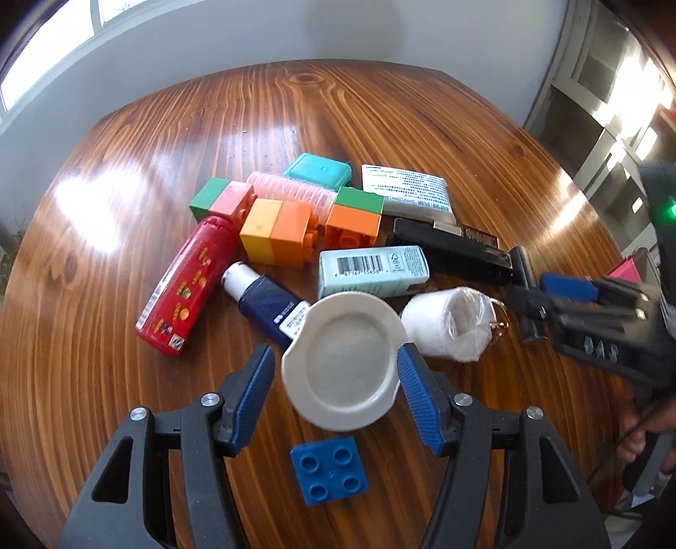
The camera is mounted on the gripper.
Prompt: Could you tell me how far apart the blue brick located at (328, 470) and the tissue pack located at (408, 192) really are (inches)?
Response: 7.5 in

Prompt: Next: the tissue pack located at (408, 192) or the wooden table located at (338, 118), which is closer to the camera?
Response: the tissue pack

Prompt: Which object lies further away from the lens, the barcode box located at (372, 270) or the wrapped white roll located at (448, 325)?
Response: the barcode box

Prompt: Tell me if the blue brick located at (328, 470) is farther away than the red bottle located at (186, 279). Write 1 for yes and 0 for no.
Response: 0

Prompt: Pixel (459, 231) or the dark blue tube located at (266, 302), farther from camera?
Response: pixel (459, 231)

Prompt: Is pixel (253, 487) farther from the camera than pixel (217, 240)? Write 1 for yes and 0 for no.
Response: 0

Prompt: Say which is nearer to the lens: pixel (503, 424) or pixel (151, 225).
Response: pixel (503, 424)

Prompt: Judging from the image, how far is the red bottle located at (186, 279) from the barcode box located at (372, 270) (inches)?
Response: 4.2 in

